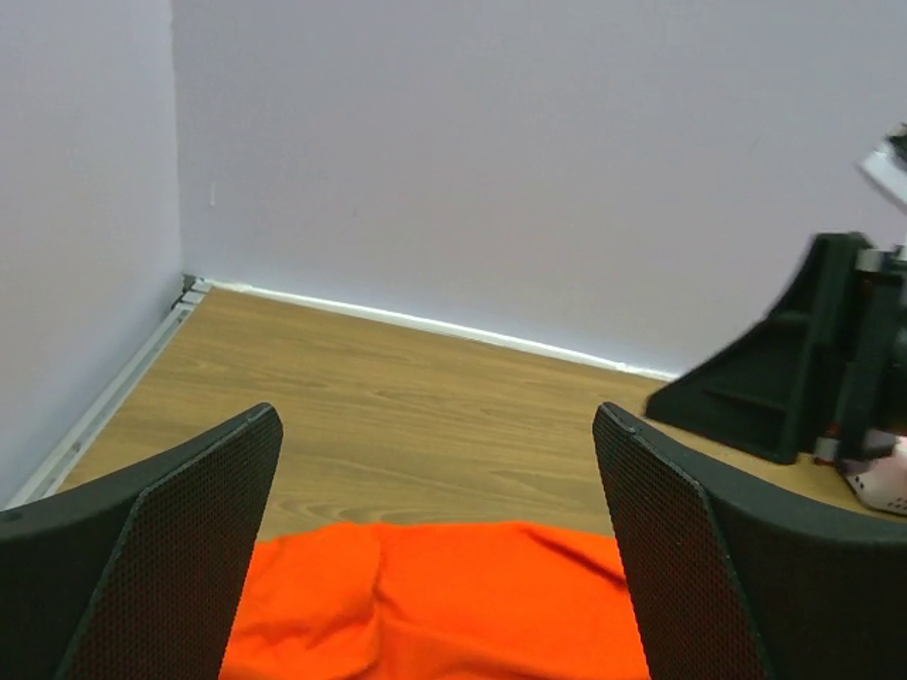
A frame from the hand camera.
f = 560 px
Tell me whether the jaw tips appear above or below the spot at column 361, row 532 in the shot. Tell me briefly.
In the shot, the jaw tips are above the spot at column 361, row 532.
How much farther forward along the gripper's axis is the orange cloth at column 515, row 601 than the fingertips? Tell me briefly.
Close to 47 mm.
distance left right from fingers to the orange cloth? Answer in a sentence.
It comes to 53 mm to the right.
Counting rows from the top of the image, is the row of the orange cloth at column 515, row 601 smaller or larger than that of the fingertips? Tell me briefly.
The row number is larger for the orange cloth at column 515, row 601.
